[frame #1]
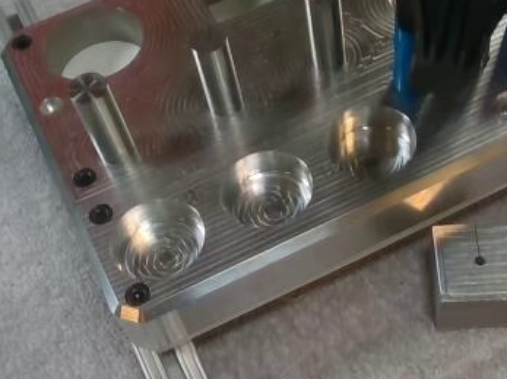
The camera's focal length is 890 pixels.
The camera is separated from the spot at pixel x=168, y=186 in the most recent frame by 0.402 m.
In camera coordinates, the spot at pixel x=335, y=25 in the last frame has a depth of 0.408 m.
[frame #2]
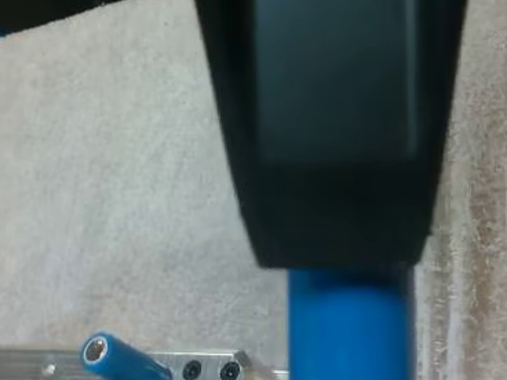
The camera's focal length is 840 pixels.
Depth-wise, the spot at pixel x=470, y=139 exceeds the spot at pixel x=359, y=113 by 0.359 m.
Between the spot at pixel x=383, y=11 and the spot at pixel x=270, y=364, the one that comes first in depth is the spot at pixel x=383, y=11.
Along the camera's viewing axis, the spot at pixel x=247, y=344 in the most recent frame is 0.467 m out.
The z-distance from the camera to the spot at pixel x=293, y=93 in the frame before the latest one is 0.422 m.
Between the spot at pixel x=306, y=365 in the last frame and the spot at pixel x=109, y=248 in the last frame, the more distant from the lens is the spot at pixel x=109, y=248 in the last frame.
